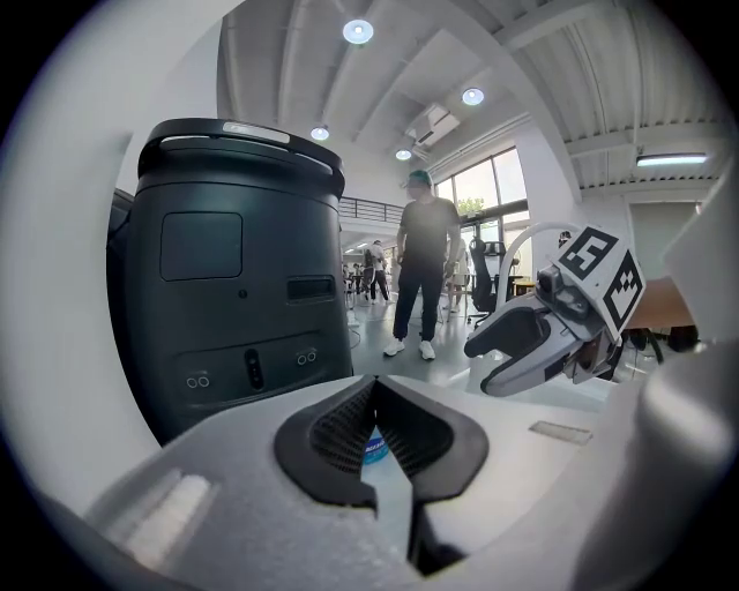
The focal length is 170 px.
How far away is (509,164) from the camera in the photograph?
310.4 centimetres

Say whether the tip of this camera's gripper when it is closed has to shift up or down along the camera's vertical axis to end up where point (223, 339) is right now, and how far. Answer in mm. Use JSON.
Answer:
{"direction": "down", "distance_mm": 37}

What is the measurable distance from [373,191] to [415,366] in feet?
19.241

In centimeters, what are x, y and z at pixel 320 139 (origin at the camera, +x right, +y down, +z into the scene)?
(-148.3, -442.4, 398.5)

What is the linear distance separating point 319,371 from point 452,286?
2950mm

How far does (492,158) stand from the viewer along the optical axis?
346.7 cm

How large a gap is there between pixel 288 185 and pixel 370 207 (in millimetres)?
6107

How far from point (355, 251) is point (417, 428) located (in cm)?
619.9

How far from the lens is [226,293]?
0.266m

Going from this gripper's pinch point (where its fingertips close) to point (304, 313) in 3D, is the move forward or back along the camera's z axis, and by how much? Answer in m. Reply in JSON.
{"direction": "forward", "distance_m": 0.265}

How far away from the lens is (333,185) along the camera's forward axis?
0.411m

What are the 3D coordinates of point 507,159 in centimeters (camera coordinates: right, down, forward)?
(344.2, -335.2, 310.9)

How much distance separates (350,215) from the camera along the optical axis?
221.81 inches

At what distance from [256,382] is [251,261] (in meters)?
0.248

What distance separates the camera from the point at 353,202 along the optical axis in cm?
555.5

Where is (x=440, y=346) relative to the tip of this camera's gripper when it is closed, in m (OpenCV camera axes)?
(0.735, 0.545, 1.656)

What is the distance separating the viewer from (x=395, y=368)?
1.393 meters

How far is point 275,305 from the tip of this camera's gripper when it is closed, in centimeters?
30.1

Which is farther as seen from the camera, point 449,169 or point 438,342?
point 449,169

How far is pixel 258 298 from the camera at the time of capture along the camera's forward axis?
0.305 m

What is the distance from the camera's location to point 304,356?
0.375m

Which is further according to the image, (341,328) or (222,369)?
(341,328)

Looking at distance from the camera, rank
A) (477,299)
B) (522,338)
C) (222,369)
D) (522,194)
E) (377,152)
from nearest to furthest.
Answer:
1. (522,338)
2. (222,369)
3. (477,299)
4. (522,194)
5. (377,152)

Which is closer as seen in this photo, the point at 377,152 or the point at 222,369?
the point at 222,369

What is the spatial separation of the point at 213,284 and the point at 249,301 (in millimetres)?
76

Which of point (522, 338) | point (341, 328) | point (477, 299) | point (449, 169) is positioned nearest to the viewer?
point (522, 338)

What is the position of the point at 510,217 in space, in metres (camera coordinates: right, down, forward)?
(3.570, -1.905, 3.580)
